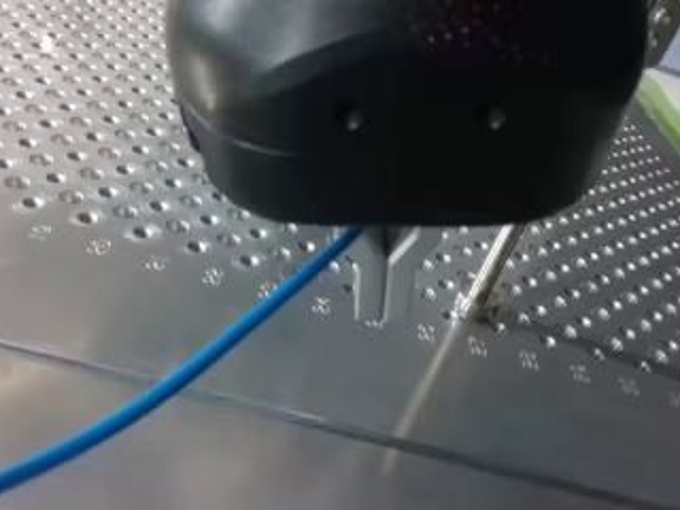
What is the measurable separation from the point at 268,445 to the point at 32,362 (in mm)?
68

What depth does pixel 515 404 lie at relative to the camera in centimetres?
21.7

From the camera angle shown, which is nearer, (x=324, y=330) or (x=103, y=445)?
(x=103, y=445)

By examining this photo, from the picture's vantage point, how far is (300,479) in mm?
169

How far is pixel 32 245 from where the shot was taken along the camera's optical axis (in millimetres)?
215

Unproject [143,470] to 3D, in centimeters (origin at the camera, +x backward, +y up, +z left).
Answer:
(-15.8, -5.3, 4.9)

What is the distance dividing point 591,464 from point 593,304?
9.8cm

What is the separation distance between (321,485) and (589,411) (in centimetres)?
10.8

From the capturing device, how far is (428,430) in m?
0.196

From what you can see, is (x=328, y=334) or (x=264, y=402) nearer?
(x=264, y=402)

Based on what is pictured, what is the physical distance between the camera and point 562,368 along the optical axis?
9.49 inches

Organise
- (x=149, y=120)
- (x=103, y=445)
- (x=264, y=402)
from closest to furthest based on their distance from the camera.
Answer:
(x=103, y=445) → (x=264, y=402) → (x=149, y=120)

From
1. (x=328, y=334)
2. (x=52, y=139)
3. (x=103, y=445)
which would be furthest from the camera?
(x=52, y=139)

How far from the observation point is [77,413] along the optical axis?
6.55 inches

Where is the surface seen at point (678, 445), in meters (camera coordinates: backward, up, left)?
(-0.224, -0.066, -0.118)

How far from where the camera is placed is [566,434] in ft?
0.696

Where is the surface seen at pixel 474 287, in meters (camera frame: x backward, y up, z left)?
(-0.250, -0.013, -0.052)

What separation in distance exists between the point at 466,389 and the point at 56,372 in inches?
5.02

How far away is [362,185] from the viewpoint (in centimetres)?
9.1

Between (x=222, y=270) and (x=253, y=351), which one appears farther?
(x=222, y=270)

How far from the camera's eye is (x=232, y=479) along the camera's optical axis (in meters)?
0.163

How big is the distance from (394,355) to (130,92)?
0.667 feet

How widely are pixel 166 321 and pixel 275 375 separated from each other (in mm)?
39
